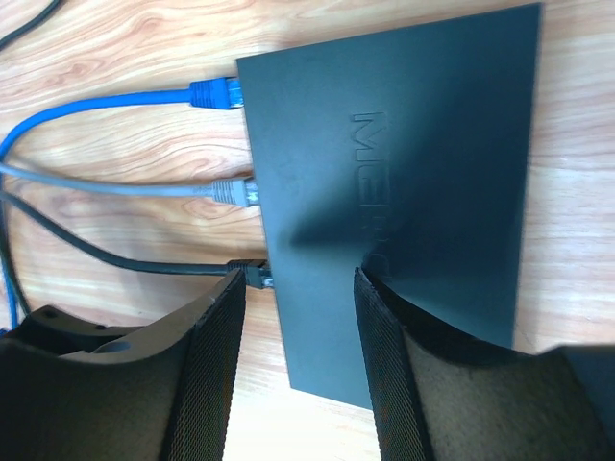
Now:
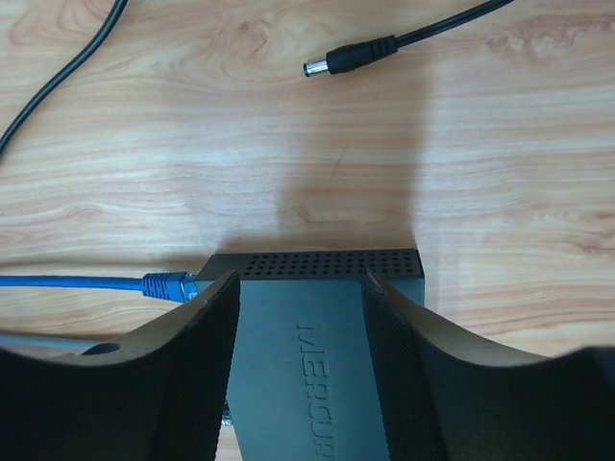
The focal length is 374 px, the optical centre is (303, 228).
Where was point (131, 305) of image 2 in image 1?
[186, 142]
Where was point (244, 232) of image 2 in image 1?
[304, 24]
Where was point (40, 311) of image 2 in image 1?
[111, 155]
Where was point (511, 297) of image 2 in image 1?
out of view
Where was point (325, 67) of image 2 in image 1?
out of view
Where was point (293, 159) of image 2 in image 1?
out of view
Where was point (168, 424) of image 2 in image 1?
on the gripper
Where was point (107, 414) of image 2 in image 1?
on the gripper
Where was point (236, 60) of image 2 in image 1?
out of view
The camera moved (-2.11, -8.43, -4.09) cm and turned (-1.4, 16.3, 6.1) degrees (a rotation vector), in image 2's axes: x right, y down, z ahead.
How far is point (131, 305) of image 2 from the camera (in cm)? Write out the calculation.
In image 1: (186, 142)
Lens distortion: small
Corrected for the turn = (186, 142) rotated by (1.4, -16.3, -6.1) degrees = (42, 140)
Disparity in y = 140 - 305 = -165 px
Pixels from centre = 140 - 228 = -88 px
Depth = (focal length * move down - pixels from centre * move ahead) / disparity = (374 * (-8.43) - (-88) * (-4.09)) / (-165) = (-3152.82 - 359.92) / (-165) = -3512.74 / (-165) = 21.3 cm
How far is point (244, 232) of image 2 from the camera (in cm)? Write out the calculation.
In image 1: (304, 24)
Lens distortion: small
Corrected for the turn = (304, 24) rotated by (1.4, -16.3, -6.1) degrees = (170, 8)
Disparity in y = 8 - 232 = -224 px
Pixels from centre = 8 - 228 = -220 px
Depth = (focal length * move down - pixels from centre * move ahead) / disparity = (374 * (-8.43) - (-220) * (-4.09)) / (-224) = (-3152.82 - 899.8) / (-224) = -4052.62 / (-224) = 18.1 cm
